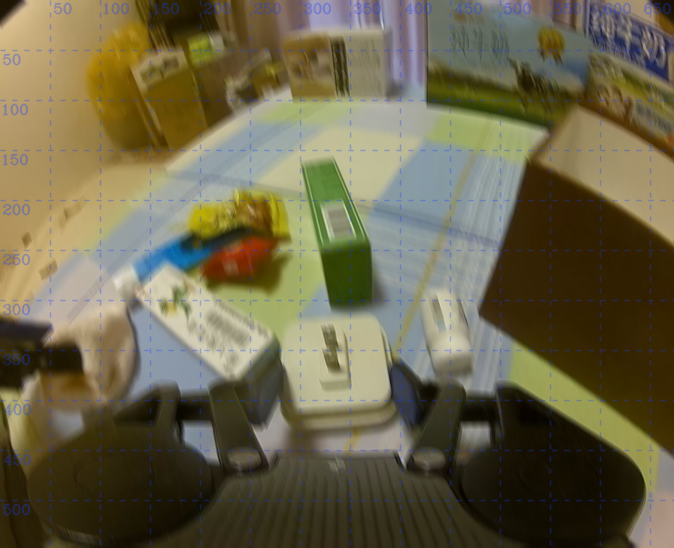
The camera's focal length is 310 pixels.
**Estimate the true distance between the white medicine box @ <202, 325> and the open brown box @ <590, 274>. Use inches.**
8.6 inches

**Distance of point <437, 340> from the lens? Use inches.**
6.7 inches

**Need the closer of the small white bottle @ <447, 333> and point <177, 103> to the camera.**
the small white bottle @ <447, 333>

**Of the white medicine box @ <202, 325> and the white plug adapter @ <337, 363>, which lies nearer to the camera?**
the white plug adapter

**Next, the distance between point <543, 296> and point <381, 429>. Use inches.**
4.6 inches

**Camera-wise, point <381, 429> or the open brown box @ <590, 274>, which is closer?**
the open brown box @ <590, 274>

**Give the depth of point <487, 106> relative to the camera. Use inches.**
16.3 inches

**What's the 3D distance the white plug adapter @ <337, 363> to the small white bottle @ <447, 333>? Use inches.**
2.8 inches

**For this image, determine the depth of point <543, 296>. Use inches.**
5.8 inches

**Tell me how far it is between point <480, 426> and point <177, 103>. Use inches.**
51.1 inches

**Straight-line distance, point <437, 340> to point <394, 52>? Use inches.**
58.4 inches

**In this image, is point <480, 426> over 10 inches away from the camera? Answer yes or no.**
no

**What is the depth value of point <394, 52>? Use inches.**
44.0 inches

